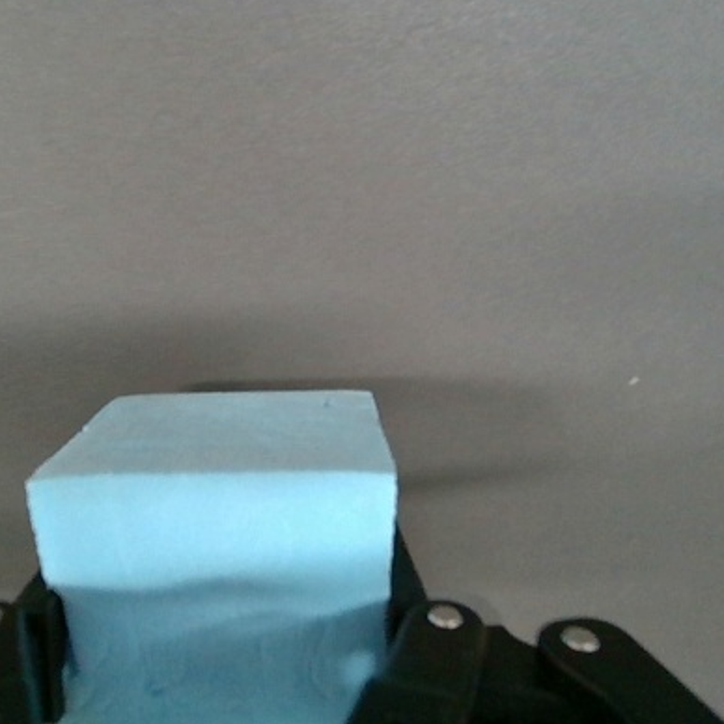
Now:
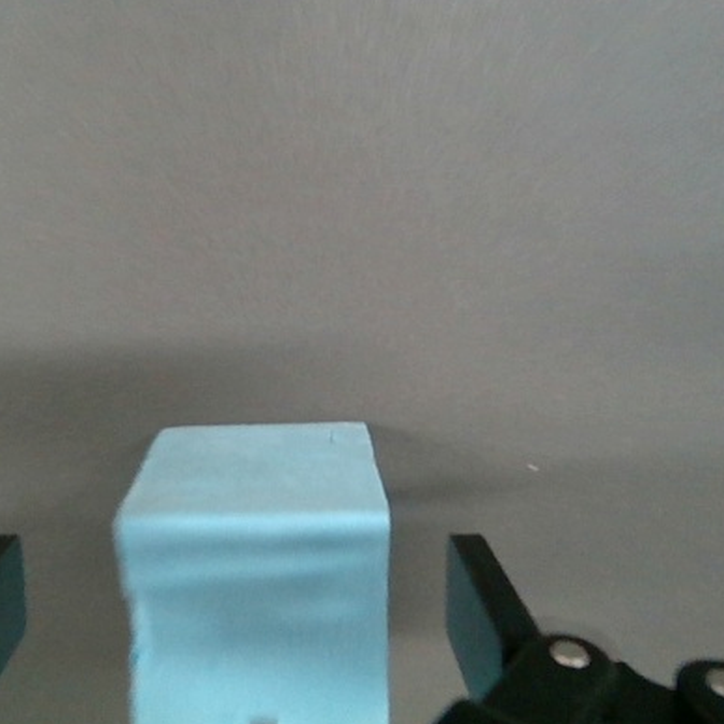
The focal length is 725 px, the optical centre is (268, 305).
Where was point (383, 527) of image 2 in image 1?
moved
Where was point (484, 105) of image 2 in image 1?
out of view
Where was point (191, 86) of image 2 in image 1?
out of view
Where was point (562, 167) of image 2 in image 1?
[673, 18]
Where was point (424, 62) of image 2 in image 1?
out of view
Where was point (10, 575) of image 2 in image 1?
on the gripper
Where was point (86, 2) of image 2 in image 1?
out of view
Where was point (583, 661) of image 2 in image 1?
on the gripper
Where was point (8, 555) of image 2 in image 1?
on the gripper
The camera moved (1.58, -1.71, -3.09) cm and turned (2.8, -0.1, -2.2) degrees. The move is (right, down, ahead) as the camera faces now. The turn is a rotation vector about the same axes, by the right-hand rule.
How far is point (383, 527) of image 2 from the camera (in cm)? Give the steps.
Match in image 1: it moved, so can't triangulate
Depth by eye ≈ 15.9 cm
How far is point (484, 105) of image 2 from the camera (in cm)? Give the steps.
Match in image 1: out of view, so can't triangulate
Depth by eye ≈ 20.3 cm
